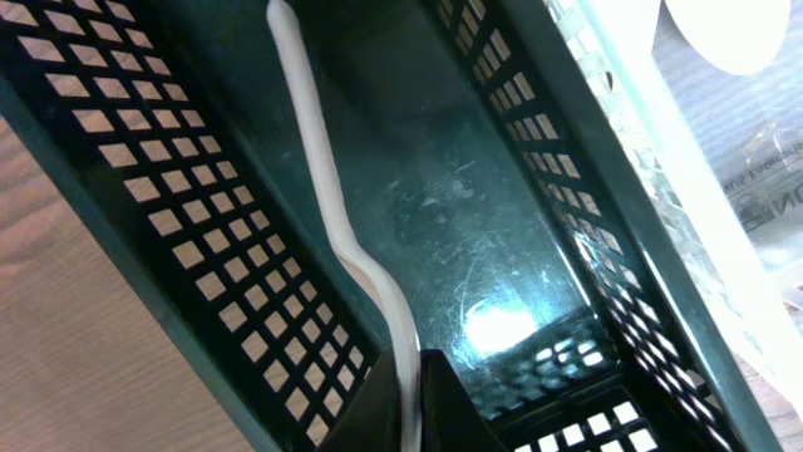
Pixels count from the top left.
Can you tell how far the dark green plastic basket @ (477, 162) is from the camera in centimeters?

17.7

